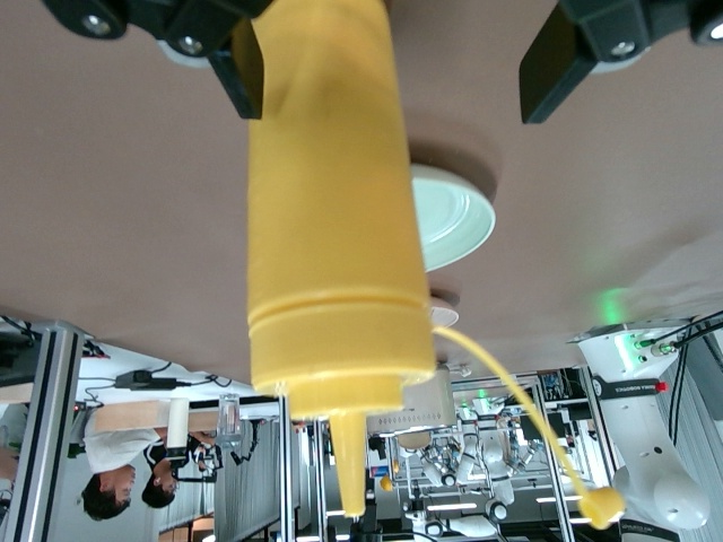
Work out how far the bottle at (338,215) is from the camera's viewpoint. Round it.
Approximately 13 centimeters
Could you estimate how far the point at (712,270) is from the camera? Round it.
Approximately 62 centimeters
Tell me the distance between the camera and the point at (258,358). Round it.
Approximately 12 centimeters
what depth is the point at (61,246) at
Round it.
Approximately 39 centimeters
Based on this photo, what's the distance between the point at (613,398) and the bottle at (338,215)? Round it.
Approximately 105 centimeters
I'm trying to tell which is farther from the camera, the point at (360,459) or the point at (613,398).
The point at (613,398)
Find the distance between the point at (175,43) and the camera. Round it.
Approximately 10 centimeters
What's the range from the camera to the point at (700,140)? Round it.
Approximately 32 centimeters
